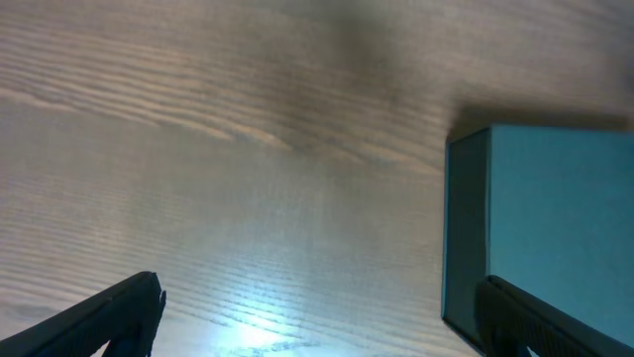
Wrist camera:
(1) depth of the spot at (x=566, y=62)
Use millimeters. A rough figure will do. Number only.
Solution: 350
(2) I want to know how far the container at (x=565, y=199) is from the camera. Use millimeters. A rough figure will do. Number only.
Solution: 250
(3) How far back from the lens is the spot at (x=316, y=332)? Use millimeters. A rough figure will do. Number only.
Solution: 311
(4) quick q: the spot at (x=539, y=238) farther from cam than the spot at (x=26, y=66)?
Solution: No
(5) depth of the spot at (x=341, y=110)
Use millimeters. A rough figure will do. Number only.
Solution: 333
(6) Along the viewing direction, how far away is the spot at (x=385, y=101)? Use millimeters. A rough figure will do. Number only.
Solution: 336
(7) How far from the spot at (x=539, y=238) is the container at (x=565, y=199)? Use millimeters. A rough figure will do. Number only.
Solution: 38
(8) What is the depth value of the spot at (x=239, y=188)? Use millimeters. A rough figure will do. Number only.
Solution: 321
